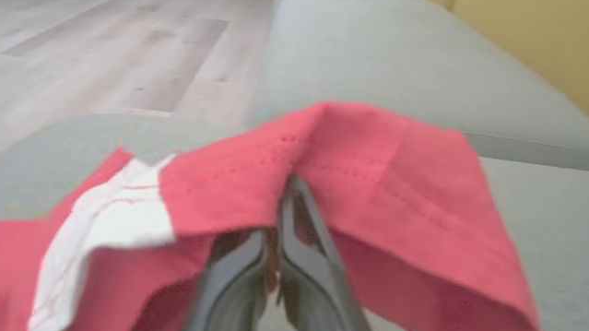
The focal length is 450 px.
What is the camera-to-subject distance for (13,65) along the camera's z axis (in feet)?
4.915

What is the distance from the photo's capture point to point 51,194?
34.7 centimetres

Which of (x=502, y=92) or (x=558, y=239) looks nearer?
(x=558, y=239)

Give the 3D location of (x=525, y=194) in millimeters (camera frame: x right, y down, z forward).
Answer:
(211, 26, 422)

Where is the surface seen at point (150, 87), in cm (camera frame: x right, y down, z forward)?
(-48.7, -26.6, 149.0)

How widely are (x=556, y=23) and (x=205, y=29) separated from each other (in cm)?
162.8

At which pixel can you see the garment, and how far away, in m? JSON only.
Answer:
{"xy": [381, 186], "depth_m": 0.102}

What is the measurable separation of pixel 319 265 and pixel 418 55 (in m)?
0.814

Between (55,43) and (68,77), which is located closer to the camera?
(68,77)

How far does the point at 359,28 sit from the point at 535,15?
0.431 m

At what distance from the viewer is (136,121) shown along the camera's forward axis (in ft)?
1.599

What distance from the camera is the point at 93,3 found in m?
2.377

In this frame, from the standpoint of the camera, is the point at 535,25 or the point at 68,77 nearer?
the point at 535,25

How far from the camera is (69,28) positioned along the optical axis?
1935 mm

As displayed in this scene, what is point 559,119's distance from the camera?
70.2 centimetres

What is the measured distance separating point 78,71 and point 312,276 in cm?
168.4

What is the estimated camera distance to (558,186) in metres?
0.448

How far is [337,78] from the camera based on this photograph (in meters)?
0.706
